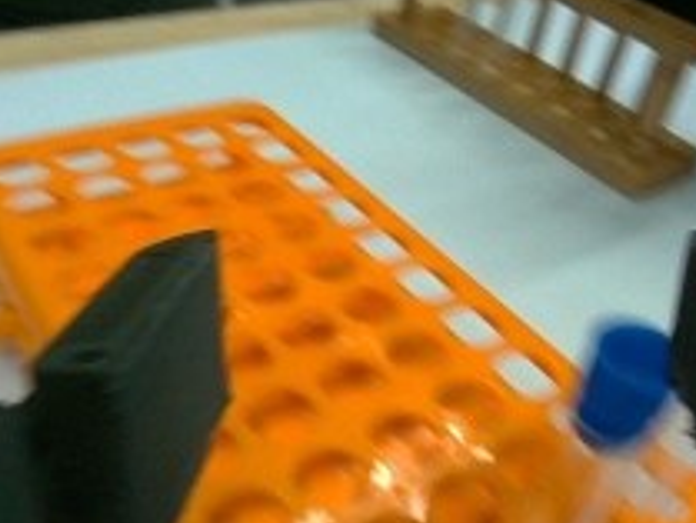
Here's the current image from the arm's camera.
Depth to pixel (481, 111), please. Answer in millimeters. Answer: 446 mm.
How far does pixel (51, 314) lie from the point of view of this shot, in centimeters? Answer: 20.0 cm.
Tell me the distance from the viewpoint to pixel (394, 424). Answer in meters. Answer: 0.187 m.
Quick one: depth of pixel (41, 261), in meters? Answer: 0.216 m.
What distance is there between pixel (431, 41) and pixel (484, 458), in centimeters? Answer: 36.8 cm.
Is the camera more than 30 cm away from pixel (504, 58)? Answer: Yep.
